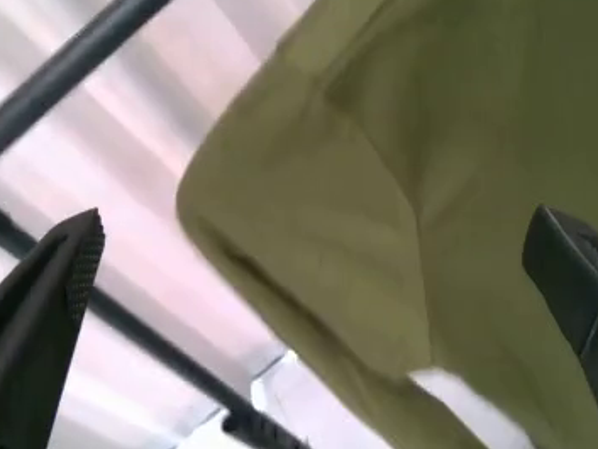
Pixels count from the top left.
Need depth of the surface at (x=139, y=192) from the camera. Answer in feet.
3.9 feet.
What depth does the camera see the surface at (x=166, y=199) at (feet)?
4.0 feet.
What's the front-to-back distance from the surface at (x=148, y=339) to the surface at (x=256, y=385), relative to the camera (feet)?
3.6 feet.
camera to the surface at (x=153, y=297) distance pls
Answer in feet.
4.5 feet.
